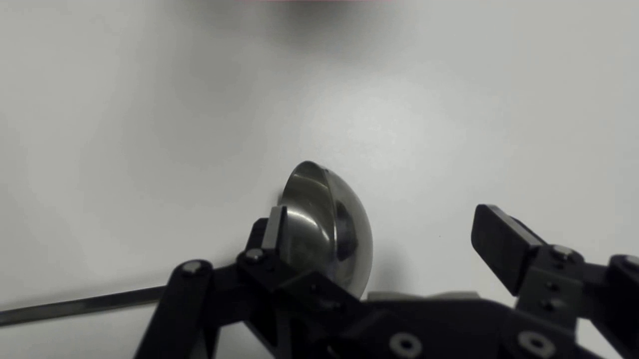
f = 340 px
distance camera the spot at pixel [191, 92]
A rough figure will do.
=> 23 cm
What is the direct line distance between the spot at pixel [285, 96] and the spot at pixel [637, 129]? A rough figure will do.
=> 27 cm
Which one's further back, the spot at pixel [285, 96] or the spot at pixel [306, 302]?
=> the spot at pixel [285, 96]
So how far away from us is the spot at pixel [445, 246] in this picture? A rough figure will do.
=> 23 cm
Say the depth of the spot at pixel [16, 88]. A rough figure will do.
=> 22 cm
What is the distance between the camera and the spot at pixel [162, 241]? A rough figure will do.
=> 22 cm
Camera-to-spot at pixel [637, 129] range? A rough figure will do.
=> 26 cm
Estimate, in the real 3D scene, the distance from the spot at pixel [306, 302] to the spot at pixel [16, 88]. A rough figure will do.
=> 25 cm
